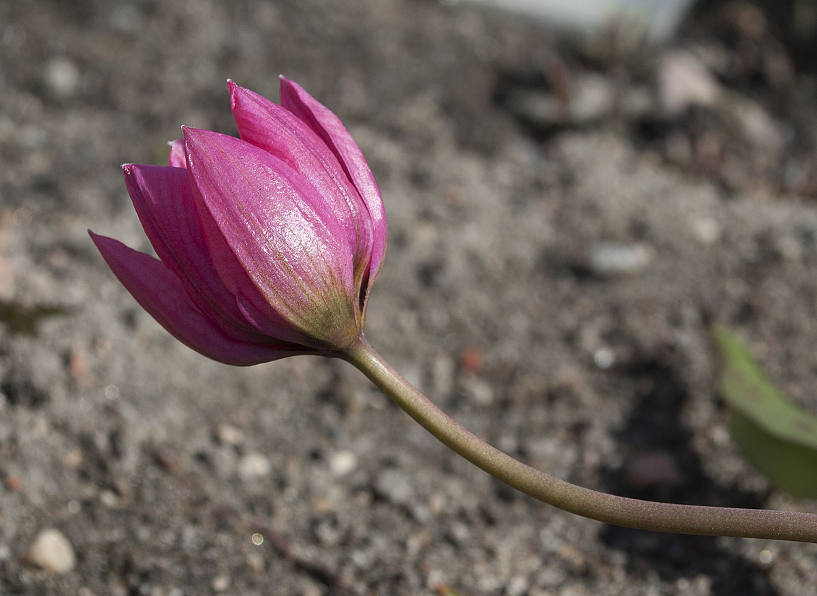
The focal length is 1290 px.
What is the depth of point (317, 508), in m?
0.211
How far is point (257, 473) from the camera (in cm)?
21.5
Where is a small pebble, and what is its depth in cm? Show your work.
Position in the image: (685, 83)
Edges: (662, 58), (711, 106)
Size in the image = sqrt((711 - 662)^2 + (106 - 58)^2) = 69 px
Actual size: about 1.7 cm
Distance = focal length * actual size / size in the image = 1290 * 1.7 / 69 = 31.8 cm
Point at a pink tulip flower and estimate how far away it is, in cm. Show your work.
Position in the image: (257, 233)
Edges: (178, 339), (340, 121)
Size in the image = sqrt((340 - 178)^2 + (339 - 121)^2) = 272 px
Actual size: about 3.2 cm
Distance = focal length * actual size / size in the image = 1290 * 3.2 / 272 = 15.2 cm
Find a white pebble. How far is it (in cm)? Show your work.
Position in the image: (618, 258)
Edges: (588, 258), (651, 257)
Size in the image = sqrt((651 - 588)^2 + (258 - 257)^2) = 63 px
Actual size: about 1.3 cm
Distance = focal length * actual size / size in the image = 1290 * 1.3 / 63 = 26.6 cm
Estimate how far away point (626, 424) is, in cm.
23.1
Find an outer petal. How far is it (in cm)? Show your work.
Position in the image: (274, 239)
Edges: (197, 130), (346, 343)
Size in the image = sqrt((346 - 197)^2 + (343 - 130)^2) = 260 px
Actual size: about 3.0 cm
Distance = focal length * actual size / size in the image = 1290 * 3.0 / 260 = 14.9 cm
